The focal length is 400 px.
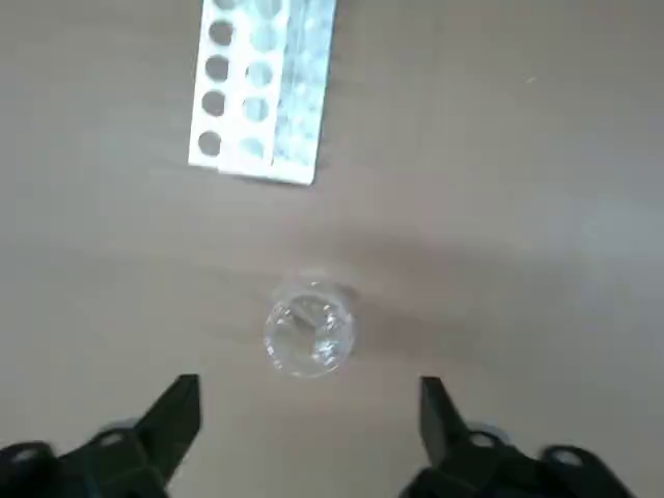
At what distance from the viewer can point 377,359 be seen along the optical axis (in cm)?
45.8

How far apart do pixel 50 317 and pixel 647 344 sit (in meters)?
0.68

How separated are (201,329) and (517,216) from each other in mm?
373

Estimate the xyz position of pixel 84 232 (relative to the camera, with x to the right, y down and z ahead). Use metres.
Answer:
(-0.277, -0.024, 0.443)

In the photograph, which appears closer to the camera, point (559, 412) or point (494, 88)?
point (494, 88)

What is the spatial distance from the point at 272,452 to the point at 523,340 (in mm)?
318

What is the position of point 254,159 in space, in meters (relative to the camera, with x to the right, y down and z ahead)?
(-0.067, -0.081, 0.342)

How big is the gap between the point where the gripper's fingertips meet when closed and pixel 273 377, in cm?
32.4

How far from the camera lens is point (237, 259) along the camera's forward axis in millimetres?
446

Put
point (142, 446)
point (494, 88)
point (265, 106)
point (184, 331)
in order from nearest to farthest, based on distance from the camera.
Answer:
point (142, 446), point (265, 106), point (494, 88), point (184, 331)

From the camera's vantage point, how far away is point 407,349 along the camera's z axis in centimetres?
45.7

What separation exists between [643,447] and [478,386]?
0.21m

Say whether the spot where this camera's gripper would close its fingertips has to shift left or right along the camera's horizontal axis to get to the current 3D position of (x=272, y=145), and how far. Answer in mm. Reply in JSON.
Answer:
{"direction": "left", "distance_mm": 44}

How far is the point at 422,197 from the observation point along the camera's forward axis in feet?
1.44

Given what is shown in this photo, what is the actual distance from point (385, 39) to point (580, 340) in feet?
1.30

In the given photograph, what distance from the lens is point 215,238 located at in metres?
0.44

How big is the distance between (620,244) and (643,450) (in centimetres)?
24.7

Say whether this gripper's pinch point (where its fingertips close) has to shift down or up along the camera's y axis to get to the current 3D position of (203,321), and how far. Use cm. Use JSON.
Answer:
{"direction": "down", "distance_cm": 2.4}

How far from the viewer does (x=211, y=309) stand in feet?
1.49

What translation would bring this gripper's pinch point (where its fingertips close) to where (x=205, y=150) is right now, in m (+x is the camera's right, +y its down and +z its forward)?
(-0.101, -0.139, 0.187)

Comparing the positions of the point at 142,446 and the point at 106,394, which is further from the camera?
the point at 106,394

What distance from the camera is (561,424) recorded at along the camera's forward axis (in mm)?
466

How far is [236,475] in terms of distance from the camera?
0.47 meters

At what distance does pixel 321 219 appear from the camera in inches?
17.38

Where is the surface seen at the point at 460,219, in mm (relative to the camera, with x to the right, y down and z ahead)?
(139, -39, 441)

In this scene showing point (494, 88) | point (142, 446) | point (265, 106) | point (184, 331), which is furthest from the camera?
point (184, 331)
